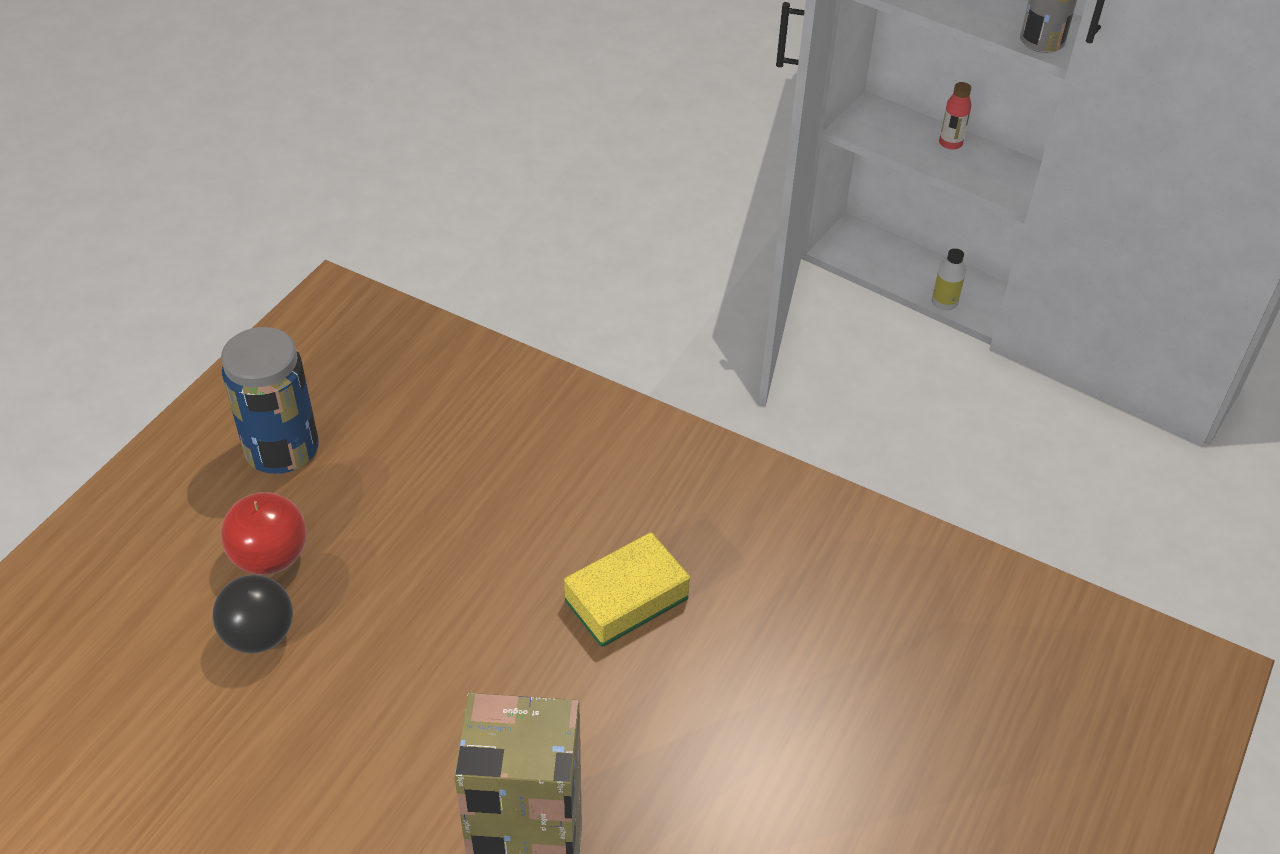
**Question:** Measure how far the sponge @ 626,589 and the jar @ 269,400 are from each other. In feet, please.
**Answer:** 1.2

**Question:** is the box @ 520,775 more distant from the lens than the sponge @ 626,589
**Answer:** no

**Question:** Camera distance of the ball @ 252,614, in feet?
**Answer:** 4.0

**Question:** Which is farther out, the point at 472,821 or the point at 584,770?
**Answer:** point at 584,770

